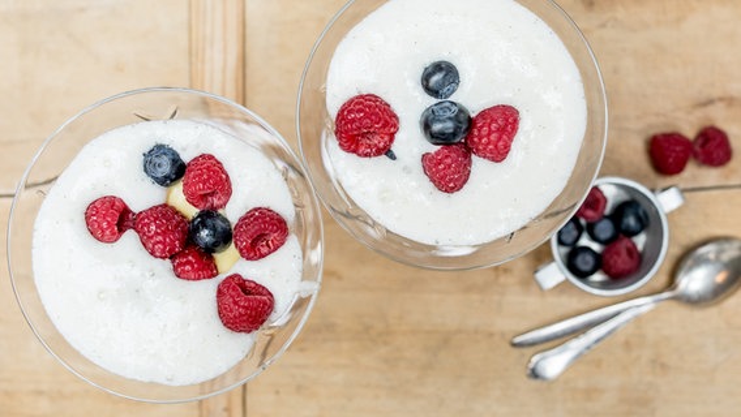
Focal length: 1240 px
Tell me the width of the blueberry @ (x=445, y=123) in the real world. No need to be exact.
around 17 millimetres
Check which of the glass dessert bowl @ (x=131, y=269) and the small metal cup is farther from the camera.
the small metal cup
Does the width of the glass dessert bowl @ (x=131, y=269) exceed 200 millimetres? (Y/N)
N
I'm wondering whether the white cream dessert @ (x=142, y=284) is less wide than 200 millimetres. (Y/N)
Y
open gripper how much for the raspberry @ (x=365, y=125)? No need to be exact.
around 21 millimetres
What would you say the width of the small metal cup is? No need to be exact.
around 44 millimetres
